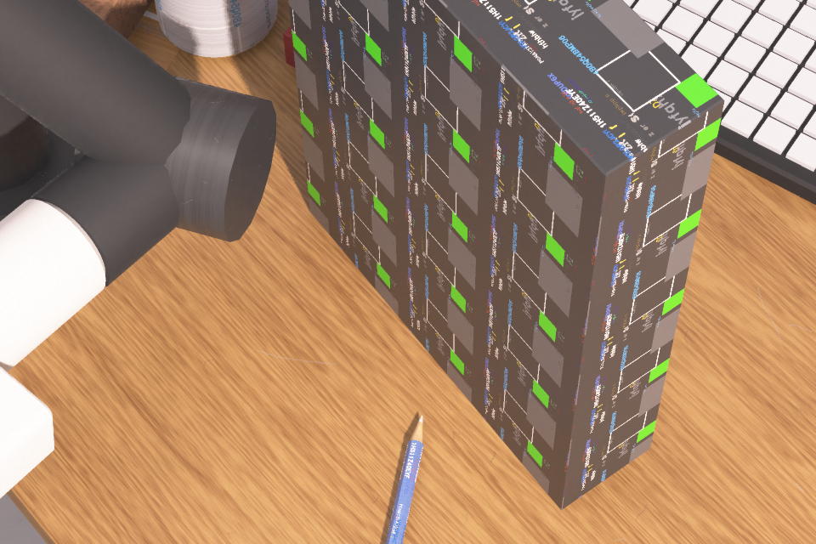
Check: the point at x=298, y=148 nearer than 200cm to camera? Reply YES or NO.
YES
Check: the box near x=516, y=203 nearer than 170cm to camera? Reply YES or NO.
YES
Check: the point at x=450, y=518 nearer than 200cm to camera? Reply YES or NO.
YES
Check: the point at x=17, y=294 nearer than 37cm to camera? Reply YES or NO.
NO
